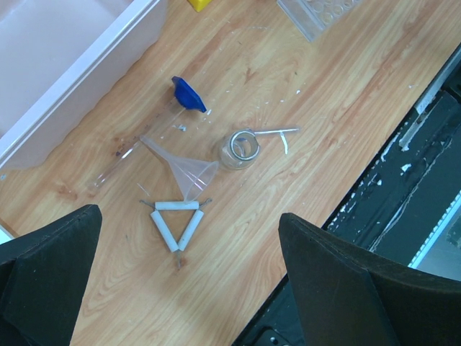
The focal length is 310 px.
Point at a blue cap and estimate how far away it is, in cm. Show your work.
Position in the image: (185, 94)
Edge pixels: (174, 84), (202, 112)
Size in the image = sqrt((202 - 174)^2 + (112 - 84)^2) = 40 px
True size: about 4.6 cm
Distance from the camera = focal length * true size / size in the image = 310 * 4.6 / 40 = 35.6 cm
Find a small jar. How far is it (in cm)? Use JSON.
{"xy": [238, 145], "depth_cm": 35.8}
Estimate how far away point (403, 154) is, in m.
0.426
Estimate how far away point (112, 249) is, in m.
0.389
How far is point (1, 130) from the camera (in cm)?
38.5
